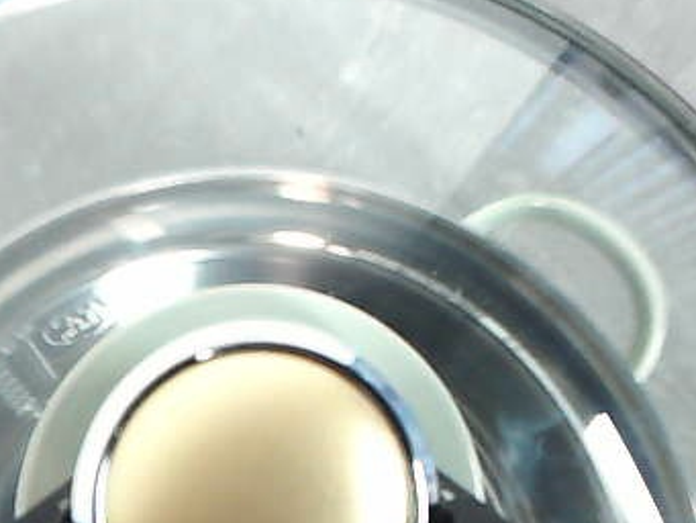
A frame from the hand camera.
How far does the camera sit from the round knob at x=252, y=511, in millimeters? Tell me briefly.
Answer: From the lens, the round knob at x=252, y=511 is about 105 millimeters away.
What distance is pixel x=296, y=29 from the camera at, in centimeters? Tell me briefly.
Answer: The depth of pixel x=296, y=29 is 46.3 centimeters.
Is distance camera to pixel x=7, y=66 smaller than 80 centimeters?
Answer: yes
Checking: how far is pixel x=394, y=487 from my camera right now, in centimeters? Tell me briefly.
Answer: From the viewpoint of this photo, pixel x=394, y=487 is 10.9 centimeters away.
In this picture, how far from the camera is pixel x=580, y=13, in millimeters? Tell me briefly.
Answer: Pixel x=580, y=13 has a depth from the camera of 483 millimeters.
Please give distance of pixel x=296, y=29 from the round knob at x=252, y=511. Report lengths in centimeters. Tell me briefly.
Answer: From pixel x=296, y=29 to the round knob at x=252, y=511 it is 38.6 centimeters.
